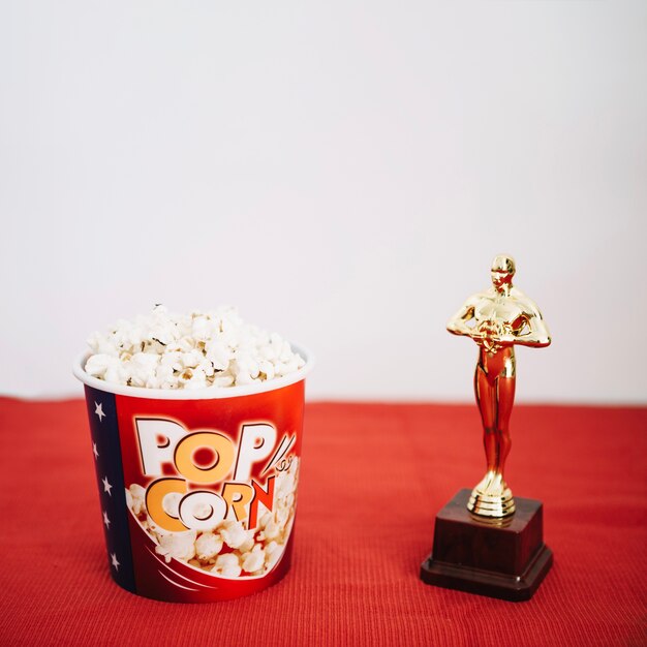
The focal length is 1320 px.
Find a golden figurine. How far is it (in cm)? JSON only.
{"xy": [497, 373], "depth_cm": 93.4}
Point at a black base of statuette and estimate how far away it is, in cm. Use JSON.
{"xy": [489, 551], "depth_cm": 93.0}
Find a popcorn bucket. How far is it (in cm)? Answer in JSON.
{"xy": [197, 483], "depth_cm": 89.1}
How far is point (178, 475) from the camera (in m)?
0.89
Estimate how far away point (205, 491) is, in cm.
89.4
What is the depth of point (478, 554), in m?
0.93
